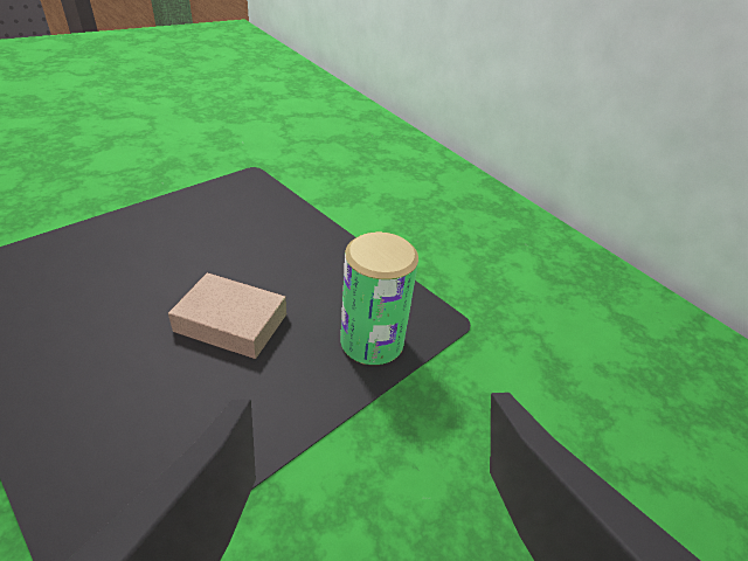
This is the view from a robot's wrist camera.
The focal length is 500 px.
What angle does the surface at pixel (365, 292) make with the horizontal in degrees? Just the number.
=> 90
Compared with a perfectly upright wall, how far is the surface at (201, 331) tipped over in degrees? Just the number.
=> 0
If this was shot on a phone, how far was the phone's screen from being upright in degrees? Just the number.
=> 41
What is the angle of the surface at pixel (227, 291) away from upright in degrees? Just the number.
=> 90
